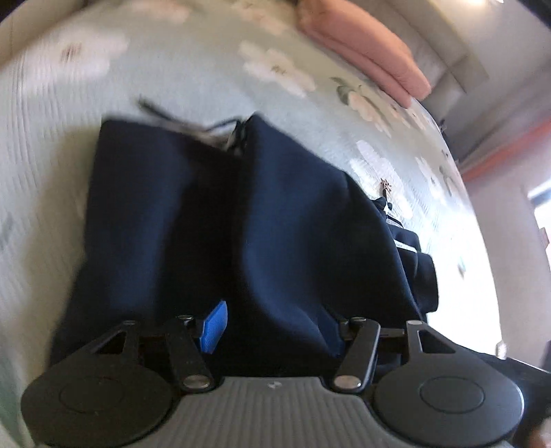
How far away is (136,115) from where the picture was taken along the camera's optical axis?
0.23 metres

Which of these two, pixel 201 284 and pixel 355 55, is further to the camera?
pixel 355 55

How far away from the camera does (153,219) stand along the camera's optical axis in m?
0.16

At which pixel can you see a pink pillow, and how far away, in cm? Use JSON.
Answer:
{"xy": [372, 45], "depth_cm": 68.4}

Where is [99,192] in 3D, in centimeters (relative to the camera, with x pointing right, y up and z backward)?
(-12.4, 3.7, -14.6)

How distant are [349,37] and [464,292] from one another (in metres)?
0.93

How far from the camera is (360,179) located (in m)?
0.43

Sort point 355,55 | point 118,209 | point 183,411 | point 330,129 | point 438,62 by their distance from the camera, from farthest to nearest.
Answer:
point 438,62 → point 355,55 → point 330,129 → point 118,209 → point 183,411

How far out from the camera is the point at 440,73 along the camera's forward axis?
1.12 metres

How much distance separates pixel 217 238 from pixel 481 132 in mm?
2325

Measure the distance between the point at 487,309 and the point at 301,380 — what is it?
3.572ft

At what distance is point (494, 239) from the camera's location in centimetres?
138.3

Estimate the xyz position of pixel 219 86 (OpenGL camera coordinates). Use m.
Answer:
(-0.083, 0.233, -0.318)

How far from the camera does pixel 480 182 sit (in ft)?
4.99

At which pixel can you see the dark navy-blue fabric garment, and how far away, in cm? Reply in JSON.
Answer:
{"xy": [193, 214], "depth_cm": 18.5}

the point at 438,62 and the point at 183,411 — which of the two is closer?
the point at 183,411

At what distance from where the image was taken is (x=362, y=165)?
0.46 meters

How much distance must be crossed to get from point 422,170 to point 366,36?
1.758ft

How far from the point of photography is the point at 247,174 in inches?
7.80
